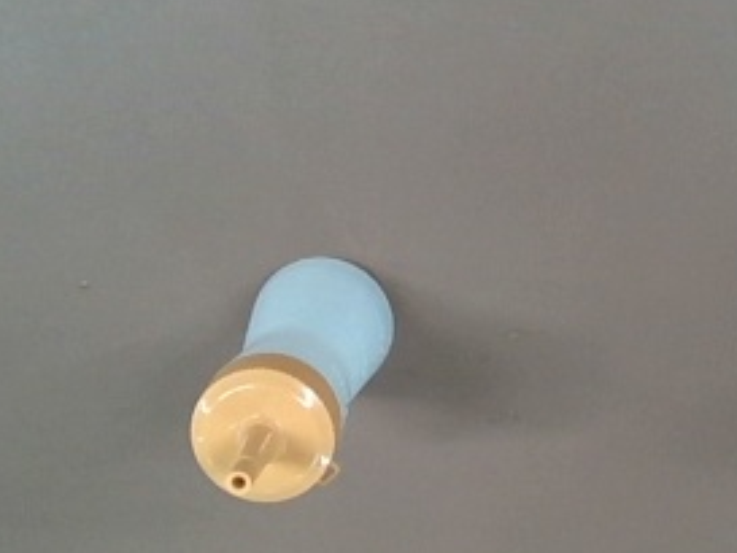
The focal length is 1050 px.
is the camera less than 80 centimetres away from pixel <122, 95>
Yep.
Which is at less depth: the bottle at <290, 387> or pixel <589, 90>?
Looks like the bottle at <290, 387>.
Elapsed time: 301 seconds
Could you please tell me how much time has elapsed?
The elapsed time is 301 seconds.
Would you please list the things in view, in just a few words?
A bottle on a grey surface
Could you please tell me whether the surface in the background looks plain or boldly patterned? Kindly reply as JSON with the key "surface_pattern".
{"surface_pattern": "plain"}
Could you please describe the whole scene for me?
A light blue bottle with a glossy yellow-orange spouted top is seen from above on a plain grey surface. Soft shadows fall around it, and the rest of the surface is almost empty.
